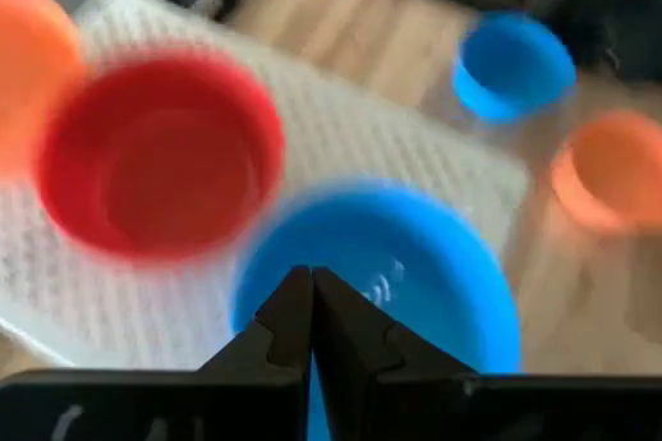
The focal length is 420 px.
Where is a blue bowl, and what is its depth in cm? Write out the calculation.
Location: (513, 73)
Endpoints: (470, 109), (548, 31)
Size in the image = √((548 - 470)² + (109 - 31)²) = 110 px
Actual size ≈ 11.8 cm
Depth = focal length · actual size / size in the image = 420 · 11.8 / 110 = 45.1 cm
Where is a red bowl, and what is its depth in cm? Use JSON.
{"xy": [161, 160], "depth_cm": 25.0}
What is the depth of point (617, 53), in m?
0.469
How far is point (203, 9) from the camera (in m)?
0.497
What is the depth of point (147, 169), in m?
0.248
